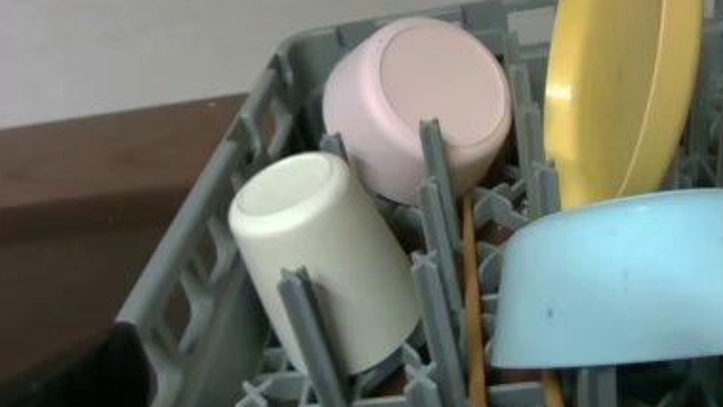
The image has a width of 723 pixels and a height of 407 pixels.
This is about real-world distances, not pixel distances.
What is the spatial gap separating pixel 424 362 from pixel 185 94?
455 mm

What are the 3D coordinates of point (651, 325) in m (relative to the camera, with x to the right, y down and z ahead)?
(0.080, 0.034, 0.166)

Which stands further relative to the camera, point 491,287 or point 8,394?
point 491,287

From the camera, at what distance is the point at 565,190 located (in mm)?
353

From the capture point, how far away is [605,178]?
0.326m

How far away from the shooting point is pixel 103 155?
1.981ft

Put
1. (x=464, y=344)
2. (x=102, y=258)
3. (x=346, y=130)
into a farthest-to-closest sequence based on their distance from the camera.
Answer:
(x=102, y=258) → (x=346, y=130) → (x=464, y=344)

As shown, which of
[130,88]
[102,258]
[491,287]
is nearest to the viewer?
[491,287]

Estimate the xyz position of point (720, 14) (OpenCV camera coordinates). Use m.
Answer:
(0.260, -0.136, 0.410)

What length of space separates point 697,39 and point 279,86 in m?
0.278

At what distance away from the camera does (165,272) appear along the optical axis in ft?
0.852

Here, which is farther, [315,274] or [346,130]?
[346,130]

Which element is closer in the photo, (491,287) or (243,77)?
(491,287)

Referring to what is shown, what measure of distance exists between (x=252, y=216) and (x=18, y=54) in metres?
0.518

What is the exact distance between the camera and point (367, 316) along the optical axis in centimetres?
28.0

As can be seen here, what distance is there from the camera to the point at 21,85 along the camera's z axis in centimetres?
67.9

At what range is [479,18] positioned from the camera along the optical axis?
43.9 centimetres

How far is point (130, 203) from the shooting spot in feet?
1.662

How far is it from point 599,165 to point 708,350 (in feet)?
0.629

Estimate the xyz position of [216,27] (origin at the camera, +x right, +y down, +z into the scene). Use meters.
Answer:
(-0.139, -0.171, 0.610)

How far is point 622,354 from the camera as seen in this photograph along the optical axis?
167 millimetres

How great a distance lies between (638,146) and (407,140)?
0.454ft

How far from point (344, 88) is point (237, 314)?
14.0 centimetres
